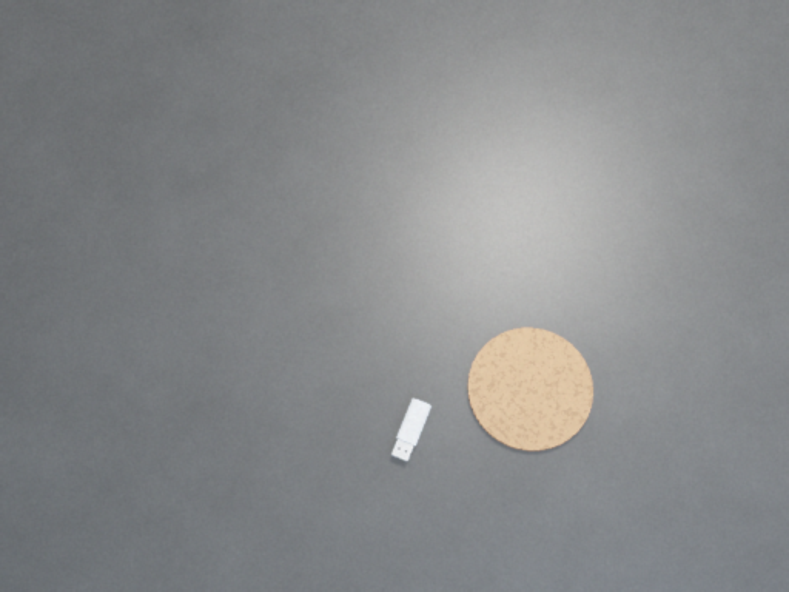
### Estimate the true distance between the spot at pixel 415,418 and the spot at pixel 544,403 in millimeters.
94

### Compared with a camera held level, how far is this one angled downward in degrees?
71

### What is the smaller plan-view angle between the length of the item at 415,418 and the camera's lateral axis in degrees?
68

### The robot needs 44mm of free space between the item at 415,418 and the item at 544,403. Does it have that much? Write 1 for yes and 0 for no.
0

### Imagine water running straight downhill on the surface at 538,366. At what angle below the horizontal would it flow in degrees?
0

